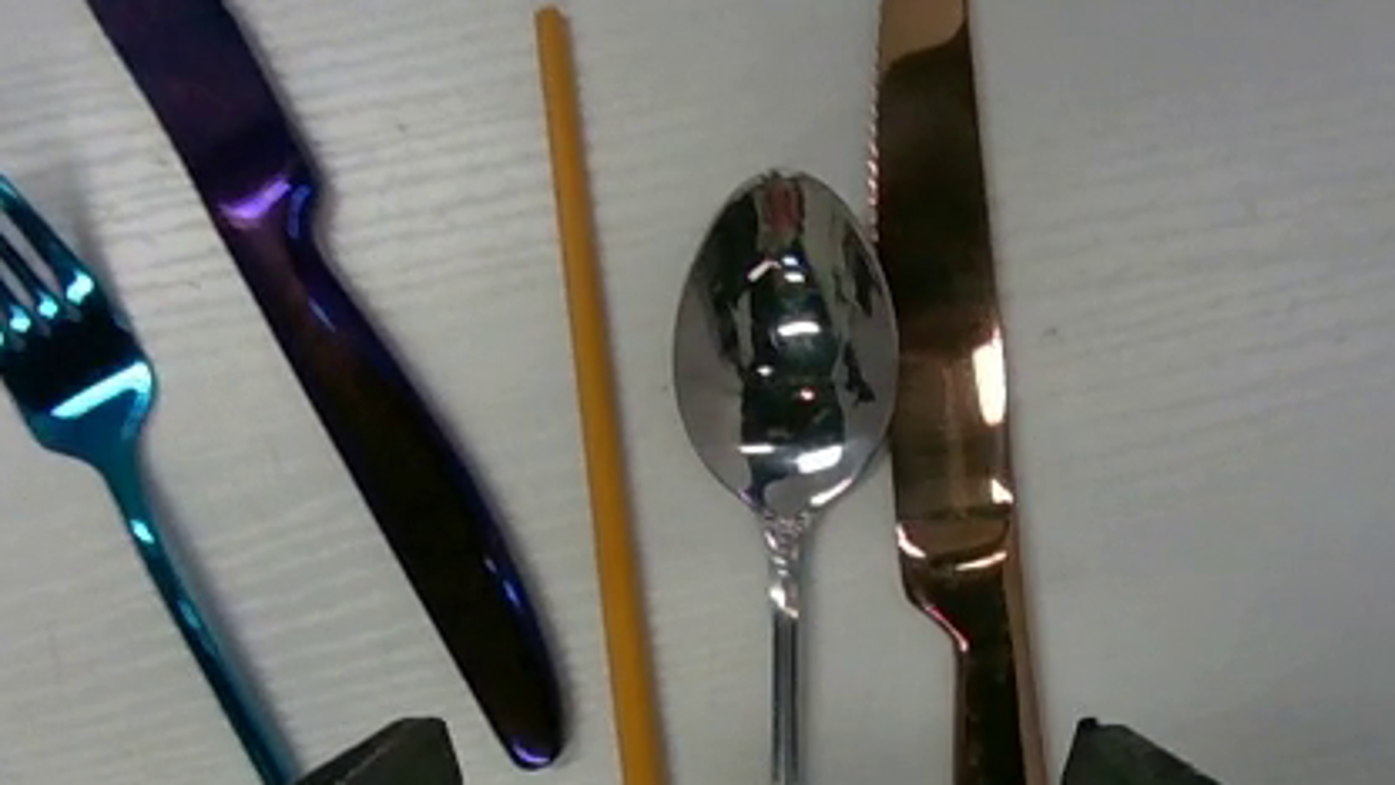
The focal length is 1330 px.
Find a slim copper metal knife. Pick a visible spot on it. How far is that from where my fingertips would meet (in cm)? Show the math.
Where the fingertips would meet: at (753, 754), depth ≈ 14.9 cm
Slim copper metal knife: at (967, 508), depth ≈ 21.3 cm
Forward = object depth - fingertip depth = 21.3 - 14.9 = 6.4 cm
Right of the fingertips ≈ 3.4 cm
Down from the fingertips ≈ -3.0 cm
Distance = sqrt(forward^2 + right^2 + down^2) = sqrt(6.4^2 + 3.4^2 + (-3.0)^2) = 7.8 cm
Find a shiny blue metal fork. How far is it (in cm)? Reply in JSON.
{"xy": [129, 441], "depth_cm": 22.0}
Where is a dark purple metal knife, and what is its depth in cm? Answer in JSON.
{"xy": [280, 239], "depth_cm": 21.3}
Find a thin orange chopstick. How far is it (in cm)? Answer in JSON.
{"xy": [615, 575], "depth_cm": 21.7}
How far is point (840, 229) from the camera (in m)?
0.19
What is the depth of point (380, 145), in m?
0.21
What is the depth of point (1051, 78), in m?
0.21
